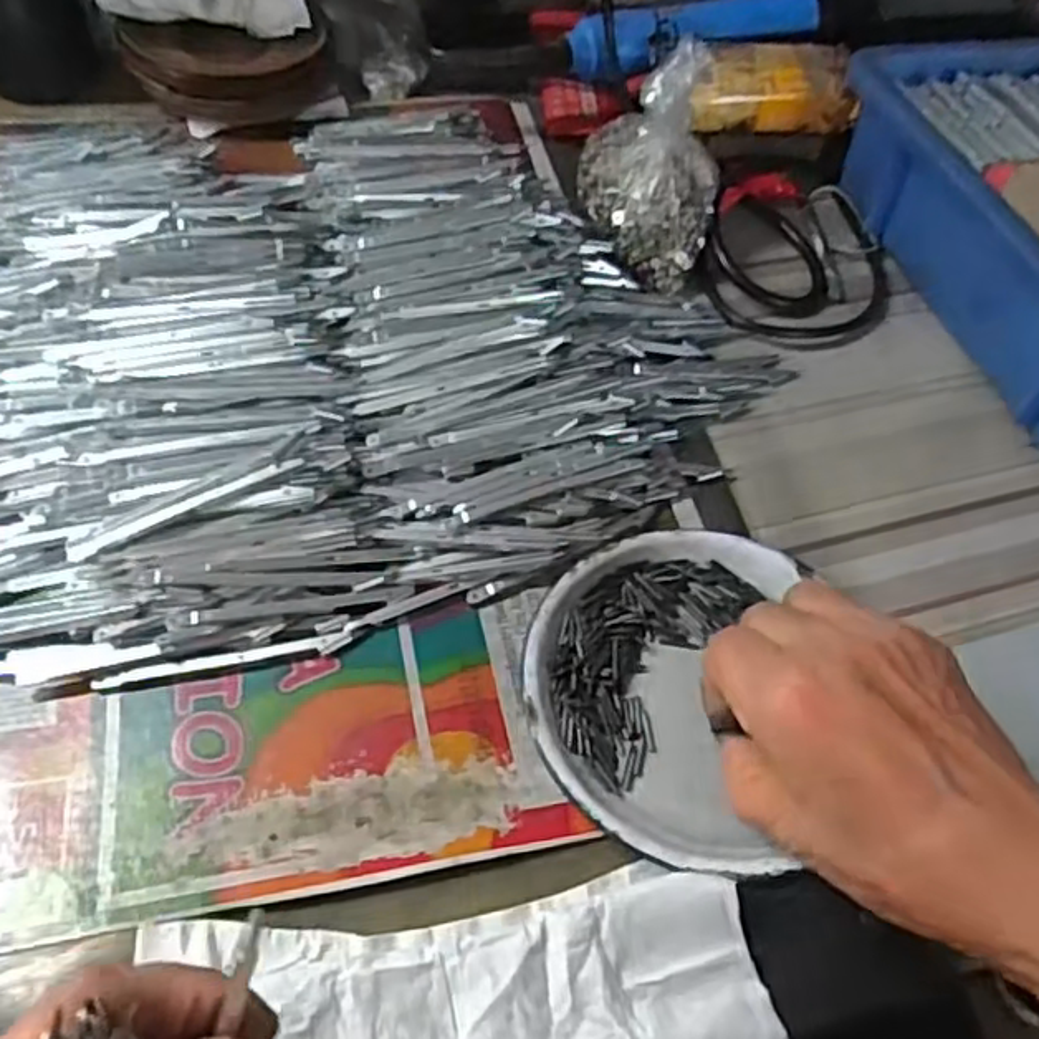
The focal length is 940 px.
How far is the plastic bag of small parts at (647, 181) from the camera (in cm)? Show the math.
Endpoints: (679, 40), (679, 291)
True size: about 13.0 cm
Size in the image = 291 - 40 = 251 px
Distance = focal length * true size / size in the image = 940 * 13.0 / 251 = 48.7 cm
